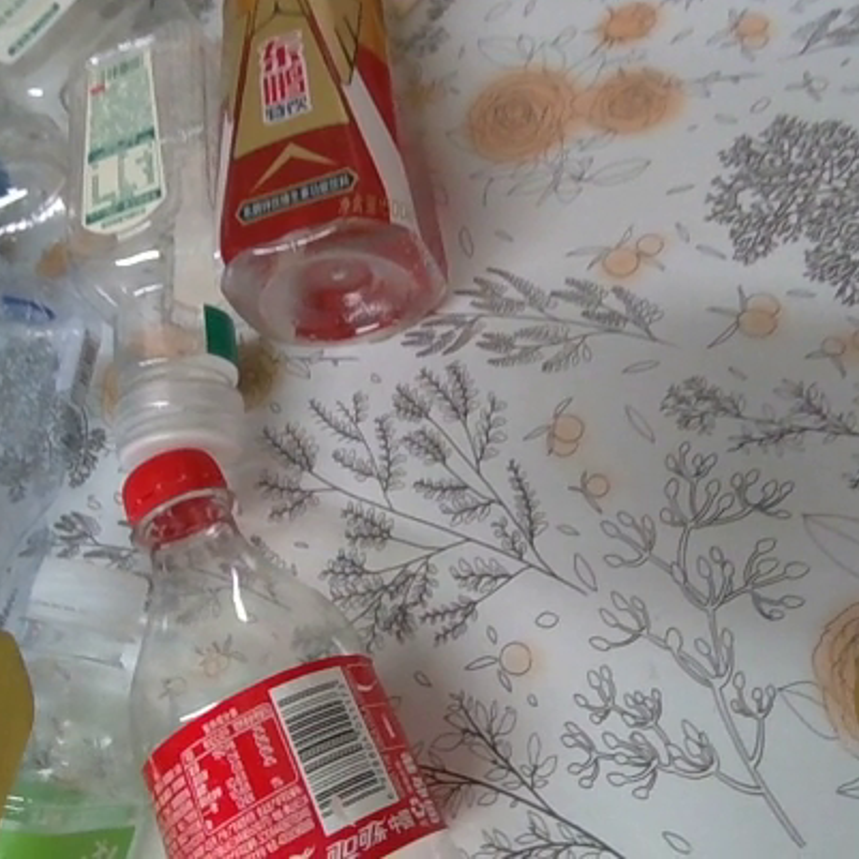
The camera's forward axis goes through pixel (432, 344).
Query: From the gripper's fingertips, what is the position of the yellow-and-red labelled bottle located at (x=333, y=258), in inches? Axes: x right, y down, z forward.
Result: (-1.2, -2.4, 6.0)
